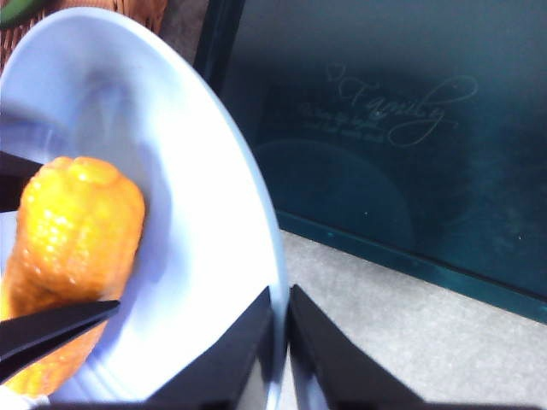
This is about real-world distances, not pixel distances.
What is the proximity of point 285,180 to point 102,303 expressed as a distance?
129 millimetres

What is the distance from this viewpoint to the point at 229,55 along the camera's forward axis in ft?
0.894

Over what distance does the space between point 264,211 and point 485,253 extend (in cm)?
14.2

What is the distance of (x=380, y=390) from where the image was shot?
6.7 cm

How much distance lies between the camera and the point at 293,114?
24.7 cm

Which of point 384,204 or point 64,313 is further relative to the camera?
point 384,204

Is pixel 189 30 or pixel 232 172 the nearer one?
pixel 232 172

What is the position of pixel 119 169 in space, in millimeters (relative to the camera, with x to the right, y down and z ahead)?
(-71, -15, 169)

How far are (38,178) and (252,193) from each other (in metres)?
0.099

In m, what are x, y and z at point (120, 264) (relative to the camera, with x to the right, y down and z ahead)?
(-0.066, 0.025, 0.158)

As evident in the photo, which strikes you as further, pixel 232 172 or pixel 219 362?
pixel 232 172

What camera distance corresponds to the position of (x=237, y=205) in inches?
5.18

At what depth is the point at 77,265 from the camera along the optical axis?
0.488ft

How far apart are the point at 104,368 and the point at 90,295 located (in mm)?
42

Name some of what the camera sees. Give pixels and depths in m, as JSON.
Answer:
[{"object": "corn", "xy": [73, 239], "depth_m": 0.145}]

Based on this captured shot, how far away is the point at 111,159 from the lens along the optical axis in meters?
0.171

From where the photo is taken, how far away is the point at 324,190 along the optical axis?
0.235m

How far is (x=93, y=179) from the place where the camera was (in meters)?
0.150
